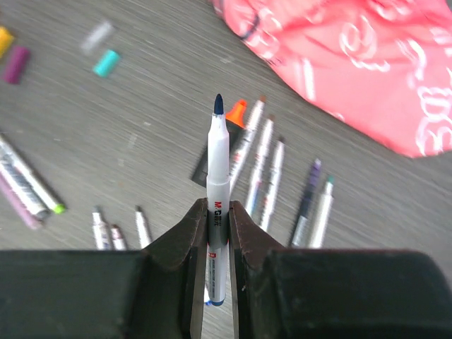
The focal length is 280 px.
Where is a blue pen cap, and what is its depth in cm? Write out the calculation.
Pixel: (107, 63)
Edges: (97, 75), (116, 52)
Span in the image = sqrt((116 - 97)**2 + (75 - 52)**2) = 30 px
True span ~ 3.2 cm
Distance = focal length * true span / span in the image = 280 * 3.2 / 30 = 29.9 cm
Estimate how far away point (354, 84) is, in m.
0.257
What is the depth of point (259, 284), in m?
0.047
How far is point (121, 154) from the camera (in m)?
0.304
